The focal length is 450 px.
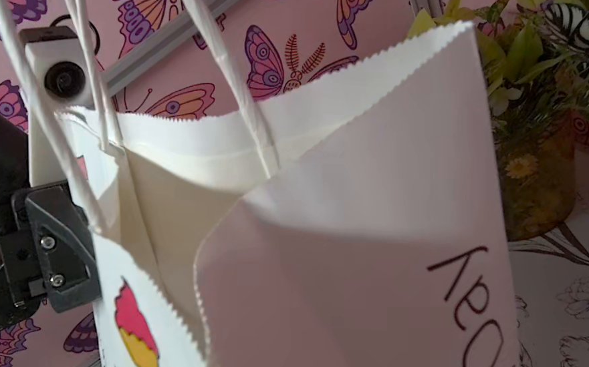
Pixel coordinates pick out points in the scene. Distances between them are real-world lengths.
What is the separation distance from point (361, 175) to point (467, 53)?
0.037 m

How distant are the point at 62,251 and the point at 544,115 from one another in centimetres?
52.7

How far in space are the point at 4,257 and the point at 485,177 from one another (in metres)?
0.317

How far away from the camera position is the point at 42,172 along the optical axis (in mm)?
253

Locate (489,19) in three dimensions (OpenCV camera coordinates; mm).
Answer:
(228, -184, 600)

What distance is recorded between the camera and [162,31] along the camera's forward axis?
0.648m

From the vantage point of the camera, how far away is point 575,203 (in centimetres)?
64.4

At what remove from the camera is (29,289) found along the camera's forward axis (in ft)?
1.039

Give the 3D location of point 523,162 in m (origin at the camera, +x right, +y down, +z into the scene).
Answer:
(0.257, -0.020, 0.570)

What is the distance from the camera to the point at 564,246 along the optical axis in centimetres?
60.6

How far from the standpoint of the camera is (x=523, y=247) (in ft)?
2.059

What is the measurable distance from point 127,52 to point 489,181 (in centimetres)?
63.2

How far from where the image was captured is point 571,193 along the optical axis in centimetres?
63.1

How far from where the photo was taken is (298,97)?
12.9 cm

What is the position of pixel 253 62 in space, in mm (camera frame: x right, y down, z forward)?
(-73, -182, 742)

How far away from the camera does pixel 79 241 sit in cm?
24.4

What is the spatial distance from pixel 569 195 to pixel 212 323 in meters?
0.646
